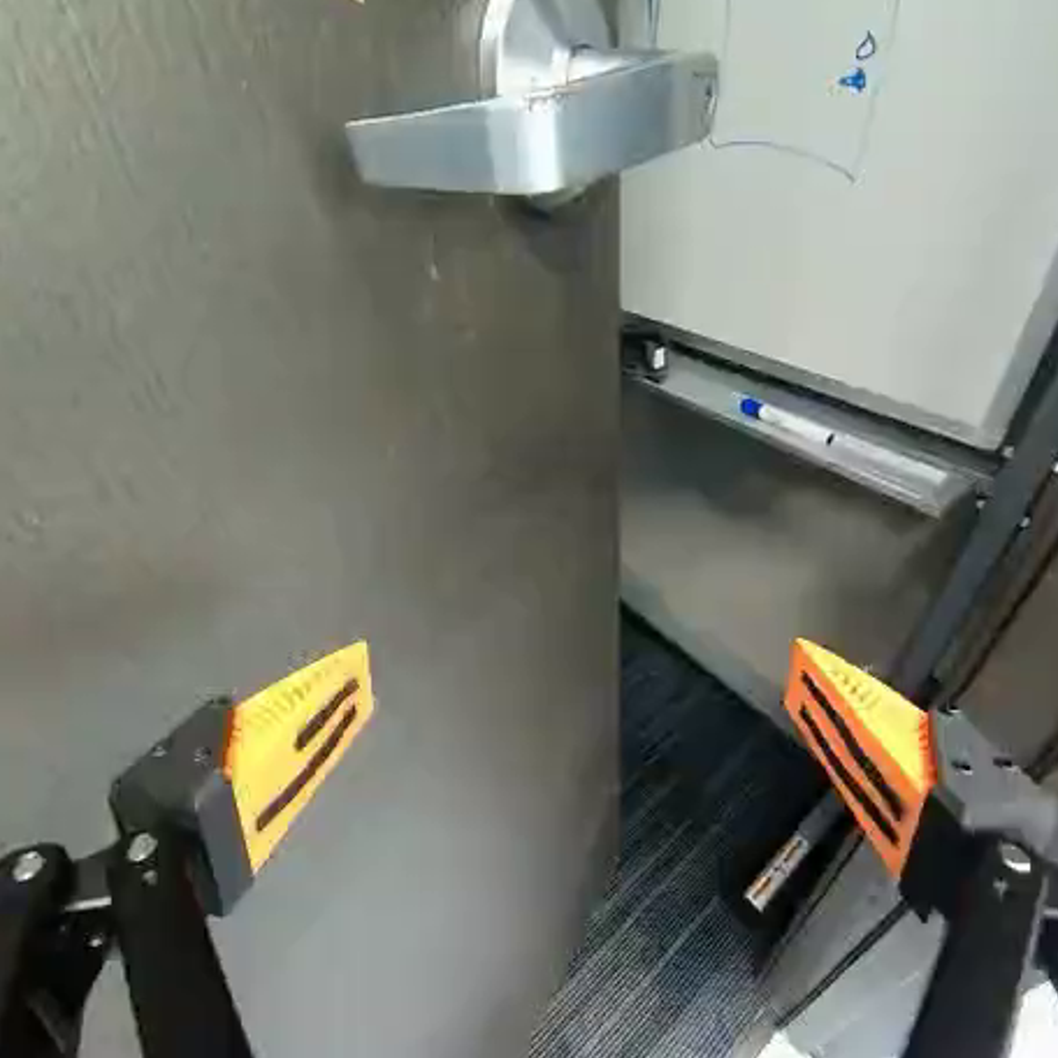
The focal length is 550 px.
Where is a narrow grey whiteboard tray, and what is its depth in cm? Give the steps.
Pixel: (829, 437)
Opposite edges: (666, 374), (970, 496)
Span in the image = sqrt((970 - 666)^2 + (496 - 374)^2) = 328 px
Physical span: about 39.2 cm
Depth = focal length * physical span / span in the image = 550 * 39.2 / 328 = 65.7 cm
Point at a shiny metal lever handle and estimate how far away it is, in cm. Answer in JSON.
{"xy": [581, 110], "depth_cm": 15.2}
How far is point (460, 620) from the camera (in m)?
0.29
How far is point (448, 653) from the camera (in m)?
0.29
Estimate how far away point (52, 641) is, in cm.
13.5
